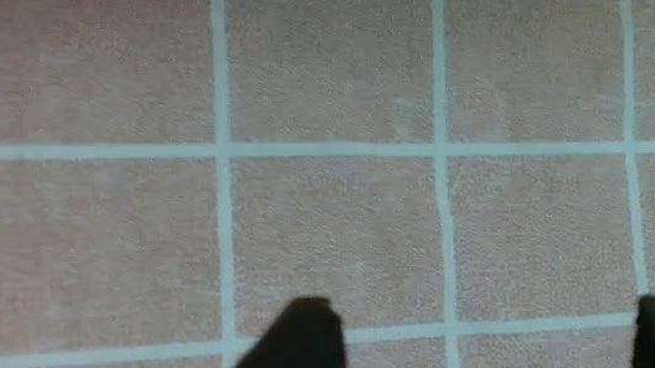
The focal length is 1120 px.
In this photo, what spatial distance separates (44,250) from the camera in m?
0.23

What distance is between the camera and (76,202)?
0.23m

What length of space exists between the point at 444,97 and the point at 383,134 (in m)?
0.02

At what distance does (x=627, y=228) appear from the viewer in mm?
257

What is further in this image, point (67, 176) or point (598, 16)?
point (598, 16)

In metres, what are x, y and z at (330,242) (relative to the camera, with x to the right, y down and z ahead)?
(0.001, 0.012, 0.240)

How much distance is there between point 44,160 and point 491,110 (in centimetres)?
9.5

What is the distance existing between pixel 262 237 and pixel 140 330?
30 millimetres

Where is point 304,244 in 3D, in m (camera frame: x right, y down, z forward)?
(-0.005, 0.013, 0.239)

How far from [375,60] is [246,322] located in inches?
2.44

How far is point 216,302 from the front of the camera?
234mm

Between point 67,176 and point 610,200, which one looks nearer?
point 67,176

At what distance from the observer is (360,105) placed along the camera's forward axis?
24.4cm

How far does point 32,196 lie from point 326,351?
0.14 meters

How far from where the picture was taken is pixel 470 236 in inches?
9.76

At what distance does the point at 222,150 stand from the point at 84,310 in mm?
41

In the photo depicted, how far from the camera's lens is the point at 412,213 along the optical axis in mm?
245

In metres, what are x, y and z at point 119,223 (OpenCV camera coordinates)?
(-0.041, 0.008, 0.231)

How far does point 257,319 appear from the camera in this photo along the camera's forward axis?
0.24 metres

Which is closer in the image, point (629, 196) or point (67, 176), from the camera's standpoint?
point (67, 176)

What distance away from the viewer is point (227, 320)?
0.23 meters
